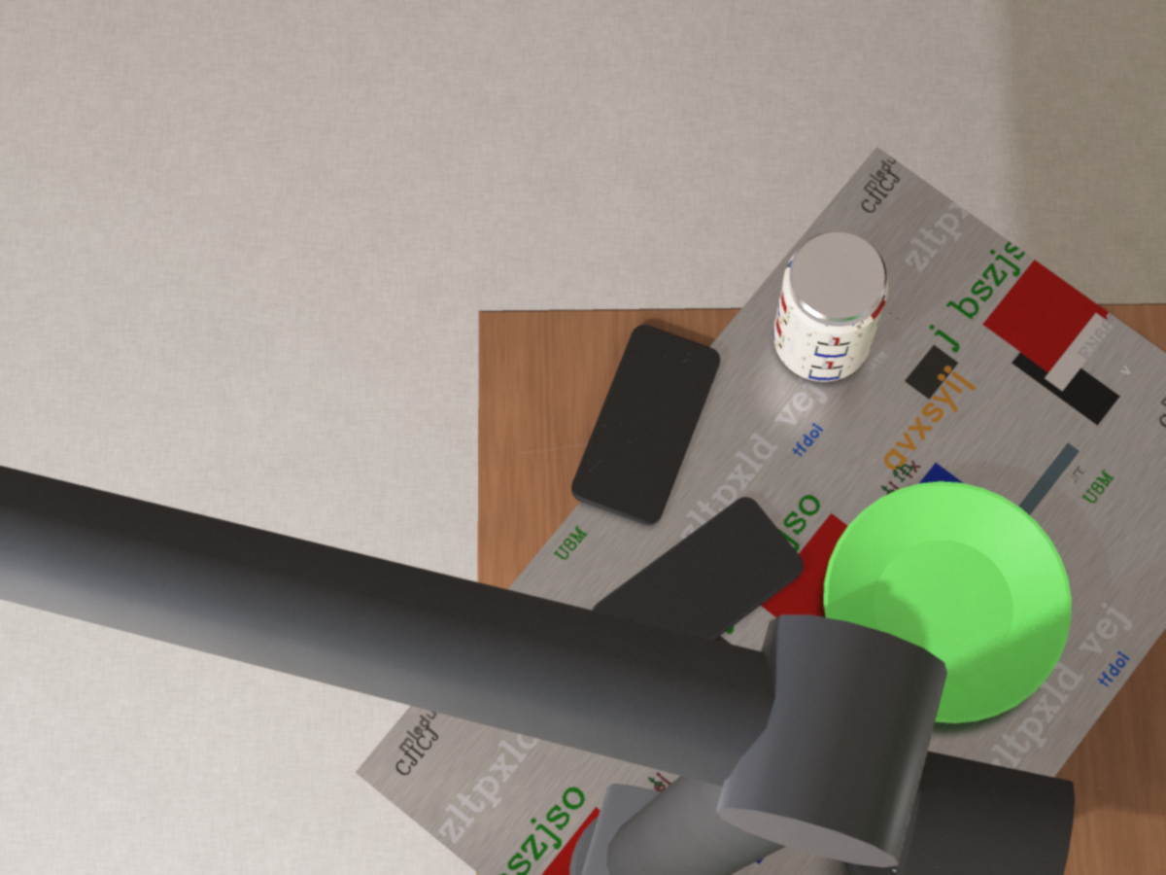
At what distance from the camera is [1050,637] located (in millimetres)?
1786

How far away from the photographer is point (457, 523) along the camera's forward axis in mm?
2578

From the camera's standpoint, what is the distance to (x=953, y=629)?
1.804 meters

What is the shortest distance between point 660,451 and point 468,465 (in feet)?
2.546

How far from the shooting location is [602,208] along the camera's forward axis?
105.72 inches

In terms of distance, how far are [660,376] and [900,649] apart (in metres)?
0.827

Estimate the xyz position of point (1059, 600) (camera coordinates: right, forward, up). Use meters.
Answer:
(0.358, 1.793, -0.122)

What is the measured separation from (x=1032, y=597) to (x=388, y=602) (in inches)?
32.66

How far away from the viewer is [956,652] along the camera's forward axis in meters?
1.799

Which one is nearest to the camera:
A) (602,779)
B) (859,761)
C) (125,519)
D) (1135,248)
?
(859,761)

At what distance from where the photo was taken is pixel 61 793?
249.4 cm

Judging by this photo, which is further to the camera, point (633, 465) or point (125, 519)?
point (633, 465)

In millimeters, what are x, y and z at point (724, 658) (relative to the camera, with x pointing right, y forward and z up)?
(63, 1070, -99)

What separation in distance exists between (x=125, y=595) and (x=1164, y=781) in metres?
0.935

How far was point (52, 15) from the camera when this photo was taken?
2.762 meters

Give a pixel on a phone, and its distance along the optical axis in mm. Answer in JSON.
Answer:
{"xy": [710, 575], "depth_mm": 1814}

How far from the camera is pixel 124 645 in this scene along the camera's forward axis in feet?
8.334

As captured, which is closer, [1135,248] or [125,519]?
[125,519]
